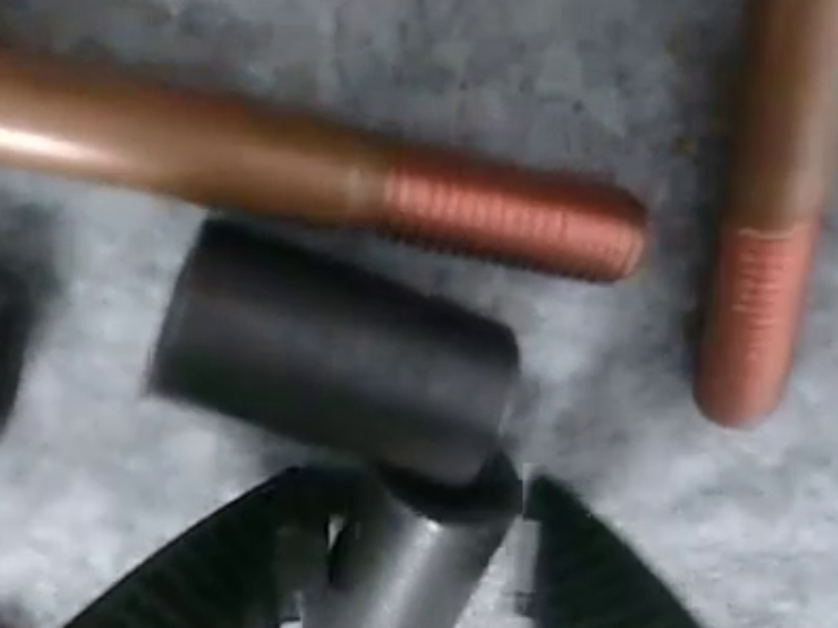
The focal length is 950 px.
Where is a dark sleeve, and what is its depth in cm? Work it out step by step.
Position in the image: (392, 595)
Opposite edges: (338, 530), (468, 602)
Apparent span = sqrt((468 - 338)^2 + (602 - 530)^2) = 149 px
Physical span ≈ 1.7 cm
Distance = focal length * physical span / apparent span = 950 * 1.7 / 149 = 10.8 cm
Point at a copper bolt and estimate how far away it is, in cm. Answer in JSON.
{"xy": [199, 134], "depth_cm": 8.1}
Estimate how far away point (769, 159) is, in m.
0.086
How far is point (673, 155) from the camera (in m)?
0.095
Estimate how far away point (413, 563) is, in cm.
10.4
